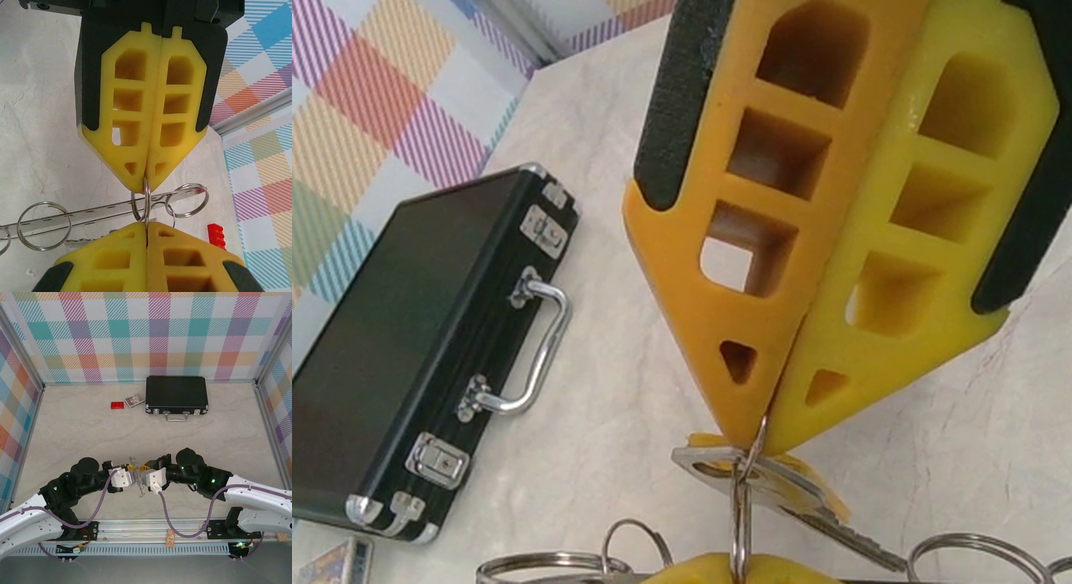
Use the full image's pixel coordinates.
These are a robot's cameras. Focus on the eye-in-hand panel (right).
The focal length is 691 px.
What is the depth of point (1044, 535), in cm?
27.3
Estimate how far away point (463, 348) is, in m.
0.484
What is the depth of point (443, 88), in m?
0.782
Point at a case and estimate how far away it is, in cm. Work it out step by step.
Pixel: (394, 352)
Edge pixels: (323, 524), (541, 167)
Size in pixels = √((541 − 323)² + (524 − 167)²) = 418 px
Real size ≈ 30.3 cm
Distance from the camera = focal length × real size / size in pixels = 691 × 30.3 / 418 = 50.1 cm
